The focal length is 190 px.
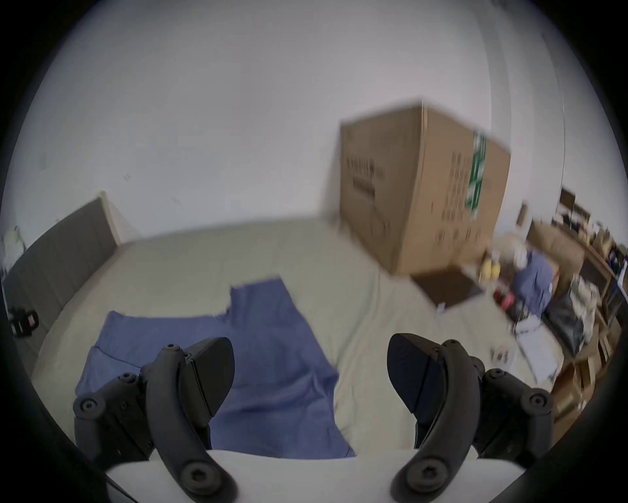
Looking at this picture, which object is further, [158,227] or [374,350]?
[158,227]

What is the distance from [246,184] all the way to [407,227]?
78.0 centimetres

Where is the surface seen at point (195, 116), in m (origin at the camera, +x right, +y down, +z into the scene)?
(-0.580, -0.662, 0.629)

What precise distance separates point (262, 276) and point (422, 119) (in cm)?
64.7

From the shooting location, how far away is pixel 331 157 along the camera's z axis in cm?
90.9

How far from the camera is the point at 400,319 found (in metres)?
0.431

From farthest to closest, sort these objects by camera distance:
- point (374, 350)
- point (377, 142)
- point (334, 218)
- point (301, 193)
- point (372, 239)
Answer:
point (334, 218) > point (301, 193) > point (372, 239) > point (377, 142) > point (374, 350)

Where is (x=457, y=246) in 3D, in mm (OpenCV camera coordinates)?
(539, -21, 566)

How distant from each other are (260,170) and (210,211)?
1.151 ft

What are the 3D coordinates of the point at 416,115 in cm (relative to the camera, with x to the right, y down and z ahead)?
(24.8, -33.1, 32.7)

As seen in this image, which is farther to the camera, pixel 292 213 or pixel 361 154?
pixel 292 213

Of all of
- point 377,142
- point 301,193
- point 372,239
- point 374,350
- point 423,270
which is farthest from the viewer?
point 301,193

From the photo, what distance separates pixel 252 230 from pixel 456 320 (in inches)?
36.65

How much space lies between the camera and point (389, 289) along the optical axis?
537 mm

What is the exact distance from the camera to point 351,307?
47.3 centimetres

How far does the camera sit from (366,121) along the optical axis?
0.515m

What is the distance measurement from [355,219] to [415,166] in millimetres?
427

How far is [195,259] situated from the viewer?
664 mm

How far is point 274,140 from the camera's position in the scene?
2.629ft

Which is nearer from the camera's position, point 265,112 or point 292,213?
point 265,112

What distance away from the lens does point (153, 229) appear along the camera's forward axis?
2.724ft

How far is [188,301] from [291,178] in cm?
74.6

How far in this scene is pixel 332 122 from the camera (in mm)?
812
